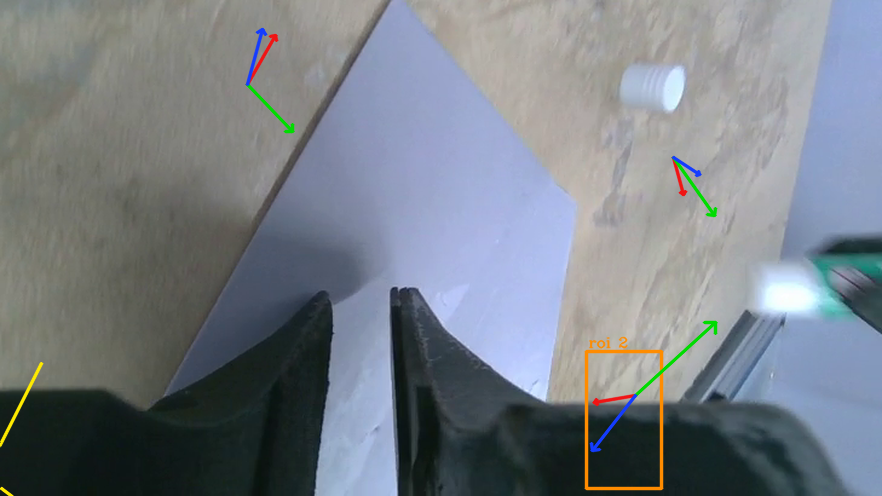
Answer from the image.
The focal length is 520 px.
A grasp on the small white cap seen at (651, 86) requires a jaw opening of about 2.7 centimetres.
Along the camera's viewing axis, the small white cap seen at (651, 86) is 22.5 centimetres out.
